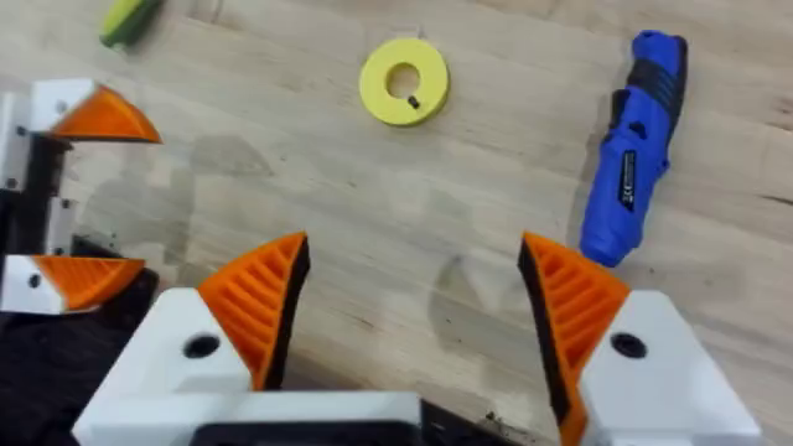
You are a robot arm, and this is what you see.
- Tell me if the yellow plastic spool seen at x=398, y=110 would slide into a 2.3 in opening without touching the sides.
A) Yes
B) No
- B
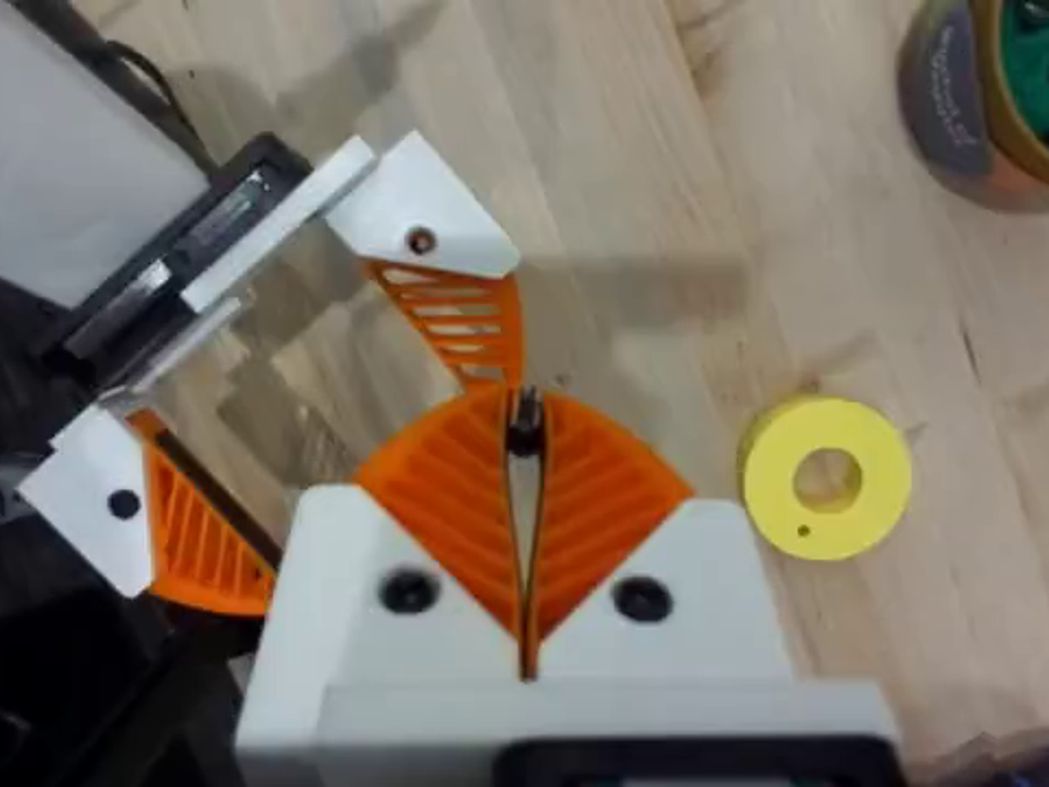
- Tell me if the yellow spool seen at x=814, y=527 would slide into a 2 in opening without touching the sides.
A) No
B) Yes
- A
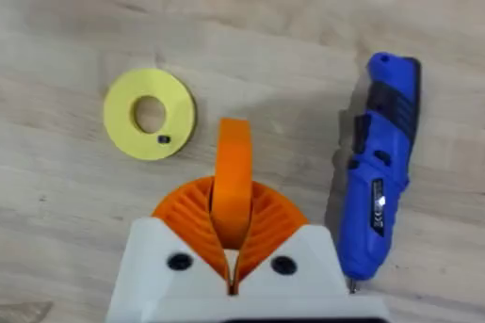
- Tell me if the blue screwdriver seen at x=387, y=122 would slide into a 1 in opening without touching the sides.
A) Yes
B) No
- B
